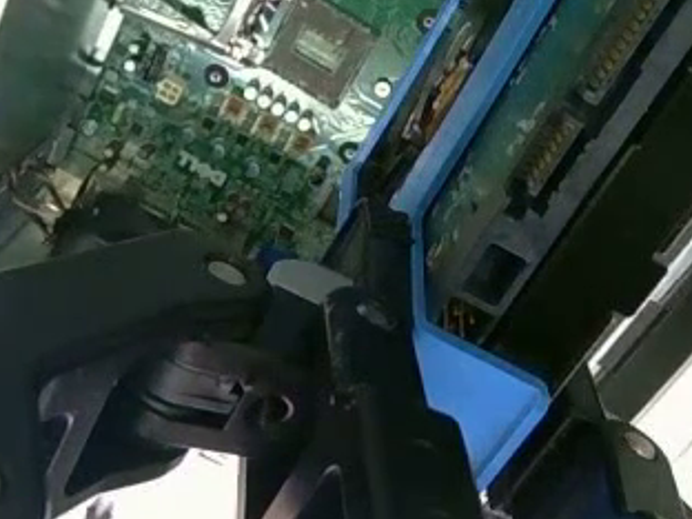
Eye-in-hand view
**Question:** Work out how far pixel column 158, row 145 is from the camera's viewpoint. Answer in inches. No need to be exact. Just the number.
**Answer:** 18

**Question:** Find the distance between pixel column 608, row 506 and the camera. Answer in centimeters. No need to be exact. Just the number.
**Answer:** 11

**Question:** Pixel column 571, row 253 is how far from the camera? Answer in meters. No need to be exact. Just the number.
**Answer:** 0.12

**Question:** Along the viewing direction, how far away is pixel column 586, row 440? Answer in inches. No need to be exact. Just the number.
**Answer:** 5

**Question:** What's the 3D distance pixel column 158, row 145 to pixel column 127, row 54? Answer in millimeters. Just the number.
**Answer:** 46

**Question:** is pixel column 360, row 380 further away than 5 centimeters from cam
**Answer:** yes

